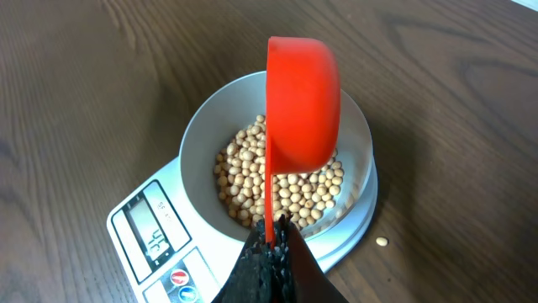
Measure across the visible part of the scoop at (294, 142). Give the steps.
True size ~ 2.8 cm
Edges: (266, 142), (336, 143)
Size in pixels = sqrt((336 - 266)**2 + (143 - 142)**2) = 70 px
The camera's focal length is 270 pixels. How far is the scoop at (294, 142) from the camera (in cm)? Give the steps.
Distance = focal length * true size / size in pixels = 270 * 2.8 / 70 = 10.8 cm
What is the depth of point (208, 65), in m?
0.32
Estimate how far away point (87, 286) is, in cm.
23.3
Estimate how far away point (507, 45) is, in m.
0.27
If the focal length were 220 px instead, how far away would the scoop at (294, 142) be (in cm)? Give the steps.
Distance = focal length * true size / size in pixels = 220 * 2.8 / 70 = 8.8 cm
